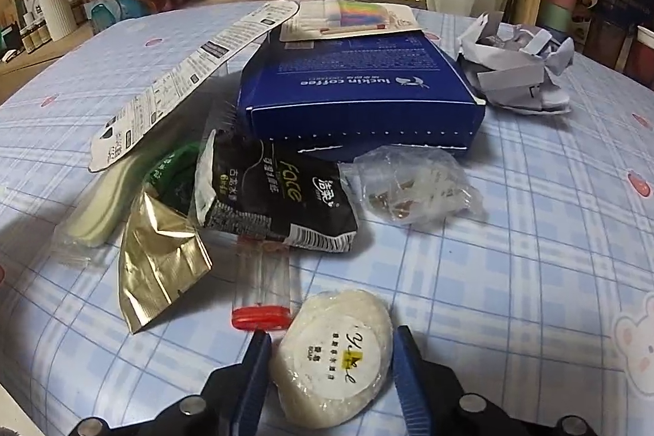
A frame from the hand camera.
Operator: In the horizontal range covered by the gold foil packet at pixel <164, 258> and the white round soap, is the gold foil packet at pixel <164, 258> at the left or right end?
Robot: left
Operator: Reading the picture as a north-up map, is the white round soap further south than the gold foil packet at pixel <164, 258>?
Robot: yes
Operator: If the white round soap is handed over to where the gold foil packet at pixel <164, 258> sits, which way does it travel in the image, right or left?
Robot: left
